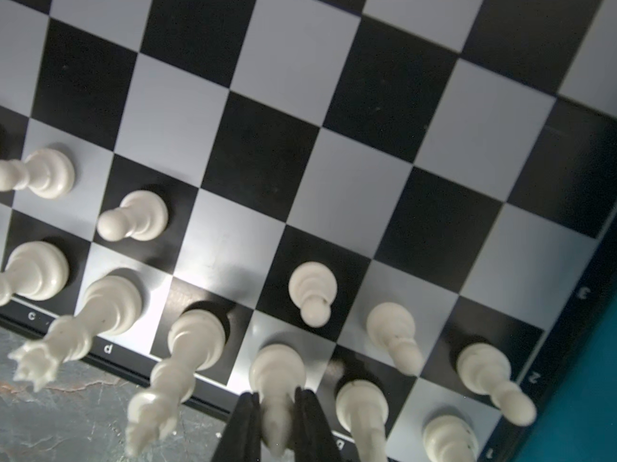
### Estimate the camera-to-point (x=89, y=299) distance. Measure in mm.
101 millimeters

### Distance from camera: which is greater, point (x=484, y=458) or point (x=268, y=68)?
point (x=484, y=458)

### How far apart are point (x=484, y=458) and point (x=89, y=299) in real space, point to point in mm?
152 millimeters

